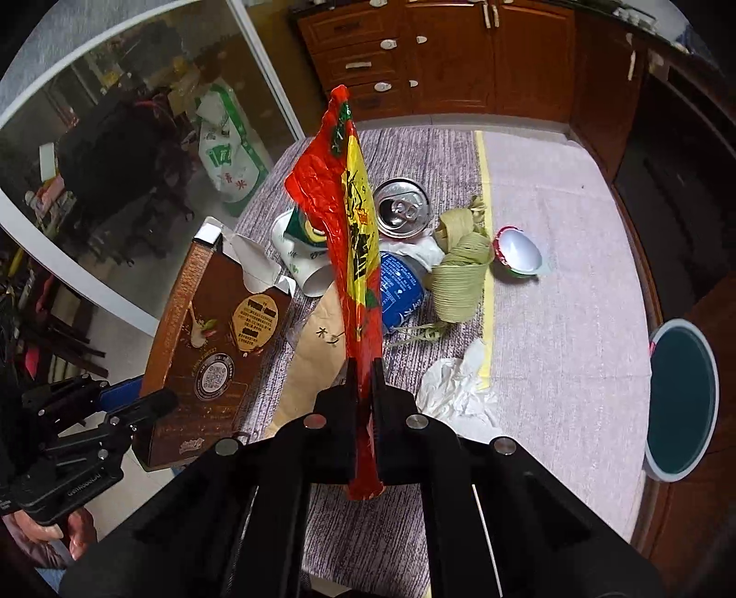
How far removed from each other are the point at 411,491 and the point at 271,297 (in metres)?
0.210

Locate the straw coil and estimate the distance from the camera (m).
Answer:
(460,276), 0.194 m

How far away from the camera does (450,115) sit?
117.0 cm

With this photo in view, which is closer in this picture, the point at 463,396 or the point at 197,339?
the point at 197,339

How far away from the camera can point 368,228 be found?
124 mm

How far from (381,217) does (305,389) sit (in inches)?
6.41

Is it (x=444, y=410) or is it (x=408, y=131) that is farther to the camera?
(x=408, y=131)

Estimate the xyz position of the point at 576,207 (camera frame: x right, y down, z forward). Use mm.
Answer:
(288, -122, 291)

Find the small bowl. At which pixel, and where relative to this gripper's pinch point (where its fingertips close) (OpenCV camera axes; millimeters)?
[518,253], offset (165, -83, 142)

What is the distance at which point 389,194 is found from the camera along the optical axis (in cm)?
24.2

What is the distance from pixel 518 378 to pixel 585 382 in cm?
7.5

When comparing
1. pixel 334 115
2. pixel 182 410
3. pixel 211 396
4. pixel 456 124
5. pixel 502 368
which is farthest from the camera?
pixel 456 124

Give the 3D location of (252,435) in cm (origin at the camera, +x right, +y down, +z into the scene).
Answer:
(-11.8, 14.7, 25.8)

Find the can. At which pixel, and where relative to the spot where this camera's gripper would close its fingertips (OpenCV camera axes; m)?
(401, 209), offset (0.032, -0.114, 0.113)

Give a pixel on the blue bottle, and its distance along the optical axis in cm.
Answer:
[400,295], 23.8 cm

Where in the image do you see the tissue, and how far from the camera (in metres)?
(456, 391), 0.210 metres

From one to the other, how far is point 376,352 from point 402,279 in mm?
124

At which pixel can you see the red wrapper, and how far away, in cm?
(354,239), 12.2 cm

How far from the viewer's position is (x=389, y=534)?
0.604ft

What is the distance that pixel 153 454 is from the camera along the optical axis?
0.482 feet

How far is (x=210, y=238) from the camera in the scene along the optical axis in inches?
6.63

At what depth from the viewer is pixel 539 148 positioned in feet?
1.172

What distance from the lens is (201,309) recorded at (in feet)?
0.564
